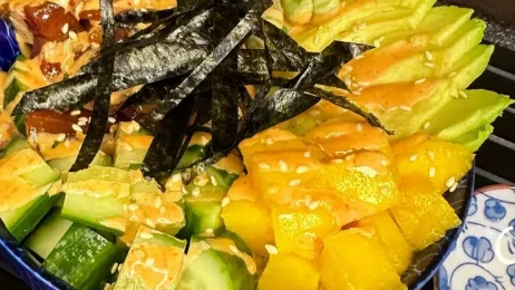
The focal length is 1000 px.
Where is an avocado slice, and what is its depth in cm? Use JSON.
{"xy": [419, 59], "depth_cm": 35.0}
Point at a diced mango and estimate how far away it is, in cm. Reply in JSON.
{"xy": [359, 272], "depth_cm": 29.5}
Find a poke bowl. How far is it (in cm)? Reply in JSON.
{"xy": [59, 189], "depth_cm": 31.6}
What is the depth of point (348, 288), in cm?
29.4
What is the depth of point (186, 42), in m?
0.347
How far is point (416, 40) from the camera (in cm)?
35.7
